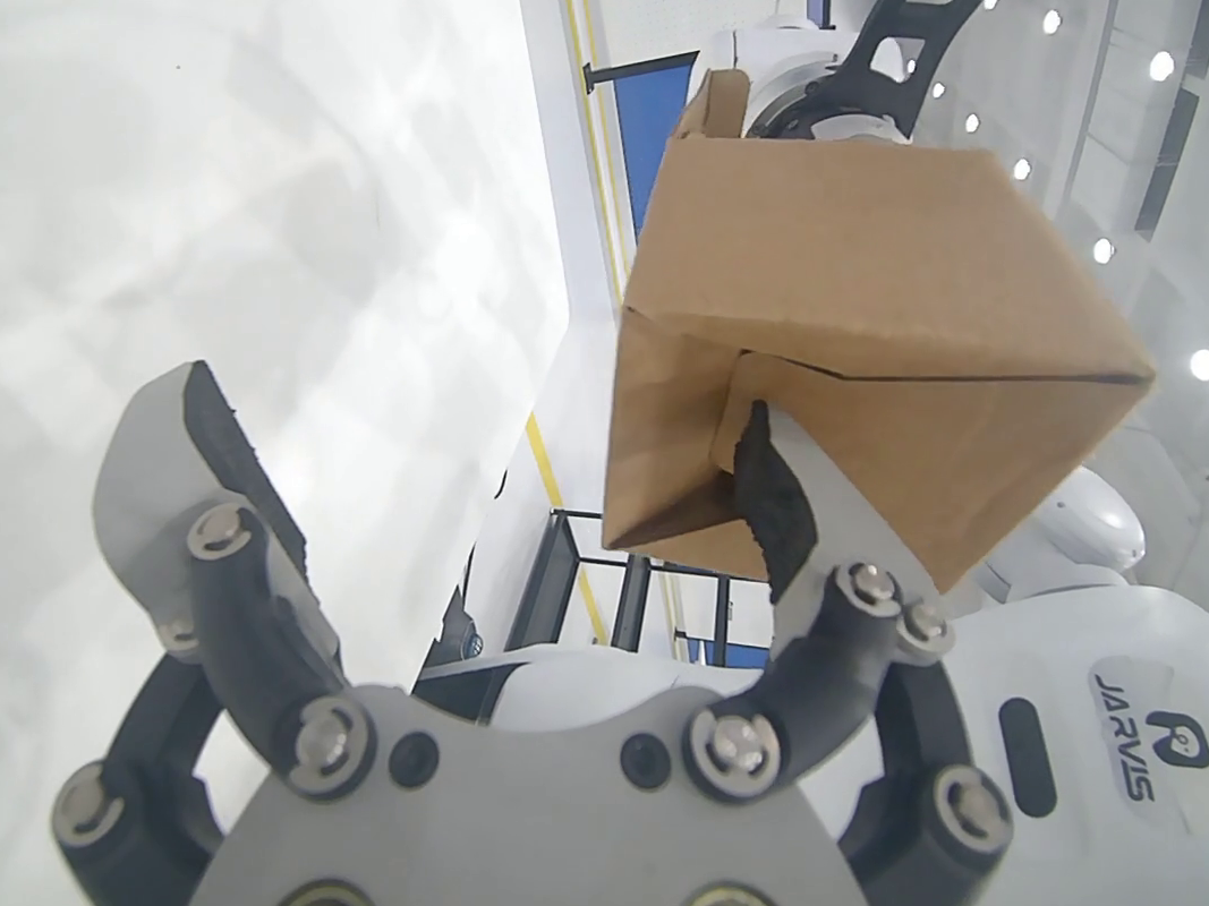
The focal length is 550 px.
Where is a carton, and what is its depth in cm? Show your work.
Location: (865, 279)
Edges: (624, 299), (1104, 438)
Size in the image = sqrt((1104 - 624)**2 + (438 - 299)**2) = 500 px
True size ~ 8.5 cm
Distance from the camera = focal length * true size / size in the image = 550 * 8.5 / 500 = 9.3 cm
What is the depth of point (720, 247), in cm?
10.5
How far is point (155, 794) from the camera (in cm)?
6.4
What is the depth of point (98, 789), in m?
0.060
